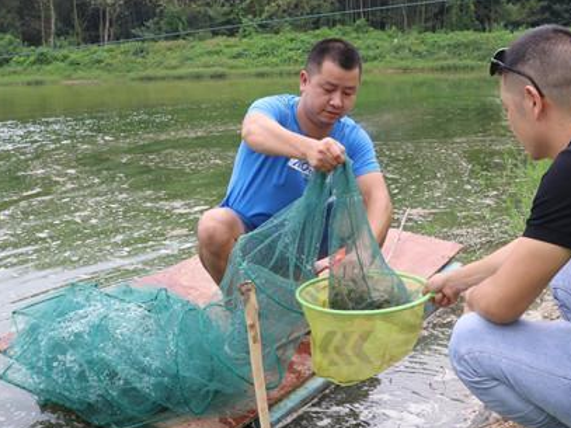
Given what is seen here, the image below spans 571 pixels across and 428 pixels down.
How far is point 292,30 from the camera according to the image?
111 feet

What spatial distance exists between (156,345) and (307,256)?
27.6 inches

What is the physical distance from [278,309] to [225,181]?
19.1 feet

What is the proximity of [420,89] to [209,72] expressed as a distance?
9.79 m

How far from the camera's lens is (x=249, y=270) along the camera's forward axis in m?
2.86

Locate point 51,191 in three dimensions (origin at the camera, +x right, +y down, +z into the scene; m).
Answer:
(-2.69, -0.26, 8.64)

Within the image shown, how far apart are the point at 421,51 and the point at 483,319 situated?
2912 centimetres

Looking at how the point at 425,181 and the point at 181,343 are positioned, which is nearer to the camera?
the point at 181,343

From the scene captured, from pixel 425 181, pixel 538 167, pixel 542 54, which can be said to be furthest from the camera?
pixel 425 181

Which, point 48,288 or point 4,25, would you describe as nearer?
point 48,288

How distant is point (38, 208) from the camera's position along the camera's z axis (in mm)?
7779

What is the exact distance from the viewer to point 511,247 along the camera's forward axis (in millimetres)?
2109

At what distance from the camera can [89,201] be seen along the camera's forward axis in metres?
8.00

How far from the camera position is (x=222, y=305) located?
301 cm

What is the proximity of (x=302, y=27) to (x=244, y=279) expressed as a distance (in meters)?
32.9

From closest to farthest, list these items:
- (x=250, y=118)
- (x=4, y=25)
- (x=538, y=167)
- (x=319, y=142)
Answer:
(x=319, y=142) → (x=250, y=118) → (x=538, y=167) → (x=4, y=25)

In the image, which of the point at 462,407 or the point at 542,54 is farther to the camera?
the point at 462,407

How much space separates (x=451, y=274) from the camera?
2476 millimetres

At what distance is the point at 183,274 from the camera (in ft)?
14.7

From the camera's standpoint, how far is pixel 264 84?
909 inches

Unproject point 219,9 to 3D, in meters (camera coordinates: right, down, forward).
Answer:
(-3.22, -10.02, 36.00)

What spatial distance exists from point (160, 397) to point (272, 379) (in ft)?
1.49

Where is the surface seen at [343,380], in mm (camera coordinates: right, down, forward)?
(207, 597, 2671)
